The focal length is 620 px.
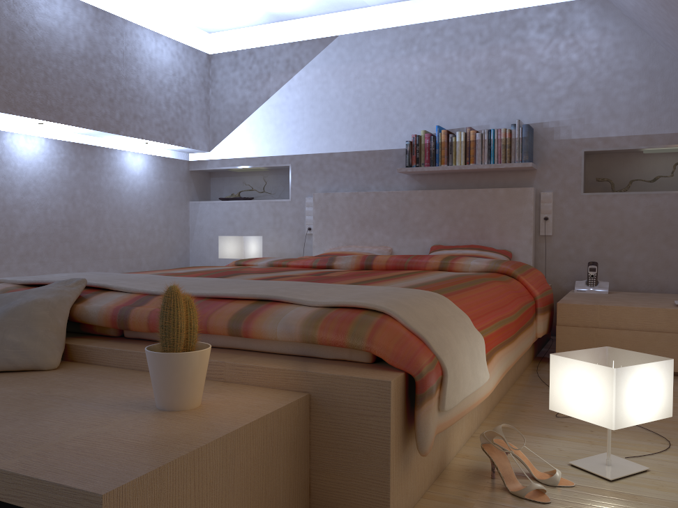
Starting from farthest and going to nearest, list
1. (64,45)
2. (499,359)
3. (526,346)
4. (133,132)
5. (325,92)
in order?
1. (325,92)
2. (133,132)
3. (64,45)
4. (526,346)
5. (499,359)

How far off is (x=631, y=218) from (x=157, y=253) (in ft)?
11.6

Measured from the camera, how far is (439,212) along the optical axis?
4.35 m

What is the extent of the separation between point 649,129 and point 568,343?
62.4 inches

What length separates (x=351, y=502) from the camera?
1.45 meters

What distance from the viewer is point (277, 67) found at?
500 cm

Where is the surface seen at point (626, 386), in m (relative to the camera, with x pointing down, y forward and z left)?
(0.36, 1.68, -0.78)

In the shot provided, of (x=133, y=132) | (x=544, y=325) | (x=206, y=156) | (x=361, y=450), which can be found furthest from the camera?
(x=206, y=156)

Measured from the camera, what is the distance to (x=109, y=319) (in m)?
1.88

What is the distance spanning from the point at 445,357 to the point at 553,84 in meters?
3.09

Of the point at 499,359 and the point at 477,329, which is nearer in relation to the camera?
the point at 477,329

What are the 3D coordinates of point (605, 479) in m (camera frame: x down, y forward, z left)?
(0.64, 1.75, -0.75)

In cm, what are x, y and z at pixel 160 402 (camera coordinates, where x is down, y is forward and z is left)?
(32, 134, 39)

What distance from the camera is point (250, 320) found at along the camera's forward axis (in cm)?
168

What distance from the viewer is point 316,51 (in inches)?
191

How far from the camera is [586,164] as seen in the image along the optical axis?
169 inches

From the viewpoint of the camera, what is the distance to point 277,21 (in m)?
4.98

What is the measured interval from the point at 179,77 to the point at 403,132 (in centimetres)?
187

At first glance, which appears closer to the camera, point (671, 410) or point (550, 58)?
point (671, 410)

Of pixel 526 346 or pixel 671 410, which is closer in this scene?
pixel 671 410

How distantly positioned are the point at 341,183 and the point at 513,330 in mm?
2608

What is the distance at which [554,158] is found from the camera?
410 centimetres

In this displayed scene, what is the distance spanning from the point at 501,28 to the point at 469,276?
221 cm
